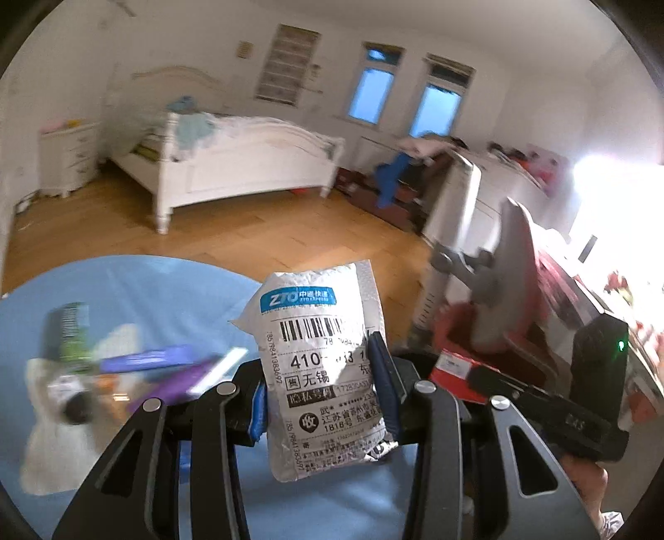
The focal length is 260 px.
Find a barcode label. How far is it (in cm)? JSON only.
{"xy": [307, 327], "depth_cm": 10.0}
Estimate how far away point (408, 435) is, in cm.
6.4
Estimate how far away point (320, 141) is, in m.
2.131
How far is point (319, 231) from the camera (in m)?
1.929
